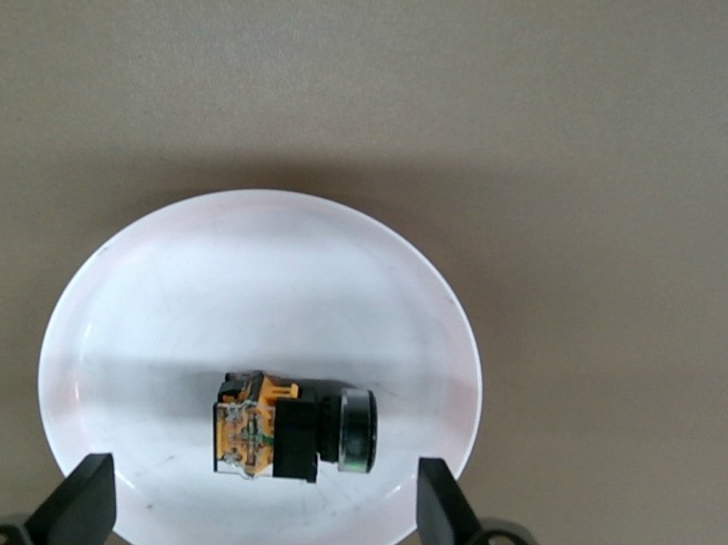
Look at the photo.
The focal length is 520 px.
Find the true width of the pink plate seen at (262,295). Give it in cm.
18.4cm.
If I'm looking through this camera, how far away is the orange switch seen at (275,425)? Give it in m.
0.206m.
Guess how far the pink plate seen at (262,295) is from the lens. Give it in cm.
22.0cm.
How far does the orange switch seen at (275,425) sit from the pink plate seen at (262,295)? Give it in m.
0.054m.
